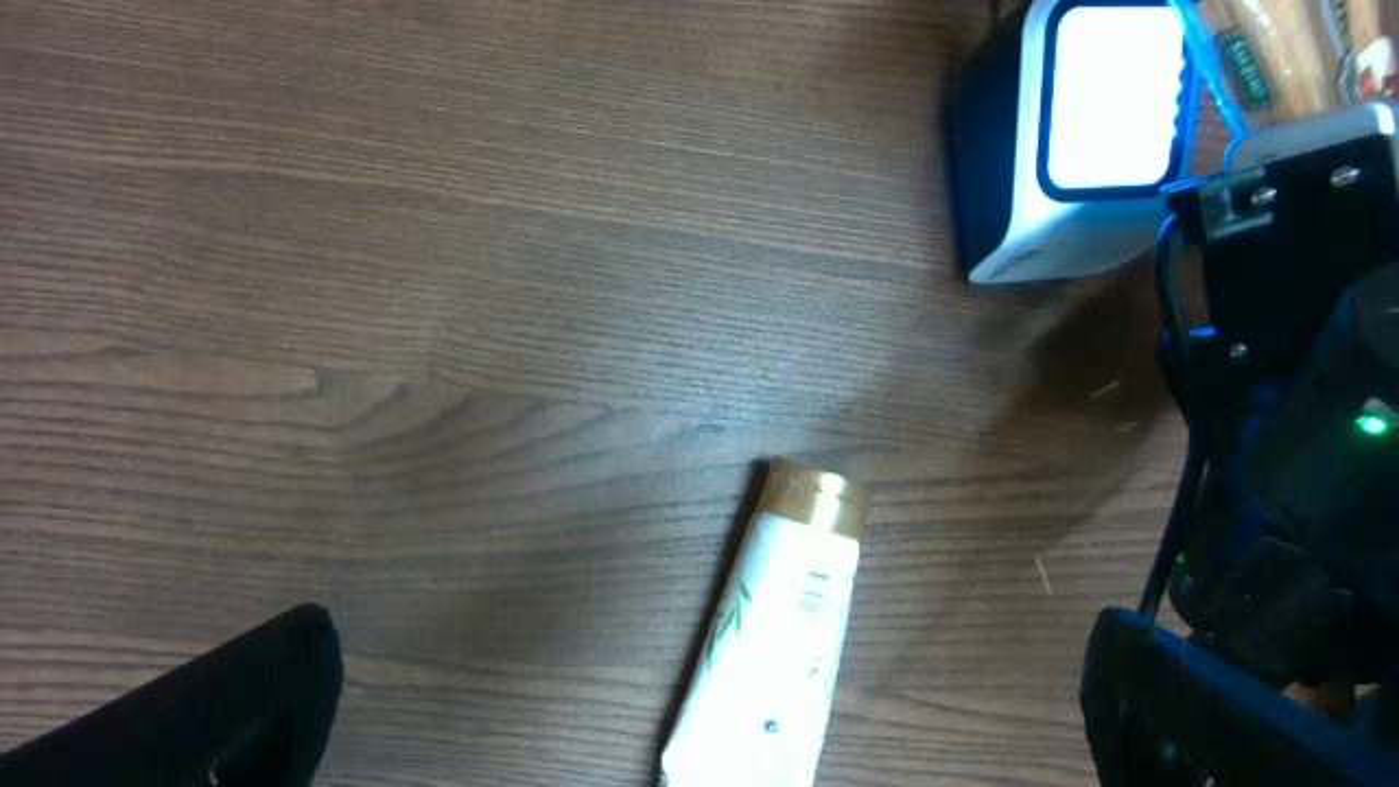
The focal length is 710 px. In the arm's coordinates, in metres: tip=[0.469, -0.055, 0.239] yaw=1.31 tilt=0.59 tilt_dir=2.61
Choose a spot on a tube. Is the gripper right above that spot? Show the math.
Tube: pixel (746, 742)
Spot straight below the gripper: (609, 520)
Error right in the image: about 0.057 m
Error up in the image: about -0.090 m
Image right, in the arm's axes = (cos(yaw), sin(yaw)) = (cos(1.31), sin(1.31)) = (0.258, 0.966)
Image up, in the arm's axes = (-sin(yaw), cos(yaw)) = (-0.966, 0.258)
Move = error right * image right + error up * image up = 0.057 * (0.258, 0.966) + (-0.090) * (-0.966, 0.258) = (0.102, 0.032) m
New position = tip + move = (0.469, -0.055) + (0.102, 0.032) = (0.571, -0.023) m
Distance to move = sqrt(0.102^2 + 0.032^2) = 0.107 m
Lined up (within 0.02 m)? 0.107 >= 0.02, so no
